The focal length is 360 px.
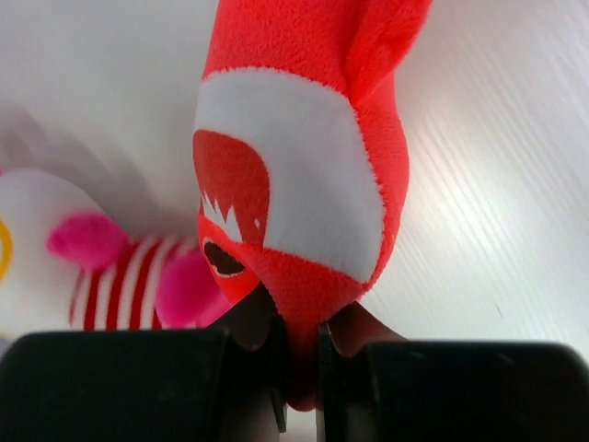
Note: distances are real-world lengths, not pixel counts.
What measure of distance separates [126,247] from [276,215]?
0.148 m

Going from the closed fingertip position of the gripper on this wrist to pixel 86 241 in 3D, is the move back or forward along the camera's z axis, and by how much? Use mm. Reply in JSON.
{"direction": "forward", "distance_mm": 36}

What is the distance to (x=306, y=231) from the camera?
94 millimetres

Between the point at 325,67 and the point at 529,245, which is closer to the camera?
the point at 325,67

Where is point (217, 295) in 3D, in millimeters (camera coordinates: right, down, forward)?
(-43, 39, 191)

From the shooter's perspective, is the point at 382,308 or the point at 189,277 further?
the point at 382,308

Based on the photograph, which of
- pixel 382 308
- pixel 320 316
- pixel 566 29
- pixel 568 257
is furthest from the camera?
pixel 382 308

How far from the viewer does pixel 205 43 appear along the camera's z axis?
0.652ft

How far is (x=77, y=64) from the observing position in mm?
220

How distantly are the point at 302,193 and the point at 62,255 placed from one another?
15.5 centimetres

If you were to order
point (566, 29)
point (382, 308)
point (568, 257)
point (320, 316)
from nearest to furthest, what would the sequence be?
1. point (320, 316)
2. point (566, 29)
3. point (568, 257)
4. point (382, 308)

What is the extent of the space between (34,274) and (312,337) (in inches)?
6.86

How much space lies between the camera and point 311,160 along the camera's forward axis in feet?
0.320

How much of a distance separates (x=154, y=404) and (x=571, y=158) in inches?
8.54

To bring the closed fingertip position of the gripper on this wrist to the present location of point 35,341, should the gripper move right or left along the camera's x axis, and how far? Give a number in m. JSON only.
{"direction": "left", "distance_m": 0.026}

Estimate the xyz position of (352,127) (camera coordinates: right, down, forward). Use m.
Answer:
(0.015, -0.027, 0.101)

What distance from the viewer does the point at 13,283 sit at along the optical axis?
187 millimetres

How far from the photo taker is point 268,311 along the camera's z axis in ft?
0.294

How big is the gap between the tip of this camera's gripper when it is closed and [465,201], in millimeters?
109

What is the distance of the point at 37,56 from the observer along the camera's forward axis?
8.81 inches

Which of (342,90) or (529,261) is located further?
(529,261)

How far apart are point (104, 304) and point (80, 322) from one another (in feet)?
0.064

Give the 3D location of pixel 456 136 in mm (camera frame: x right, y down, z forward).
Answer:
(83, -45, 188)

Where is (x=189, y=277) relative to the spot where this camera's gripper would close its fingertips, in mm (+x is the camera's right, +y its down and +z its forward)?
(-58, 10, 36)

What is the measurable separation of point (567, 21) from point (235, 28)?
151 millimetres

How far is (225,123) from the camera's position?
0.350 ft

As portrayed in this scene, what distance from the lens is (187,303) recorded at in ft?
0.600
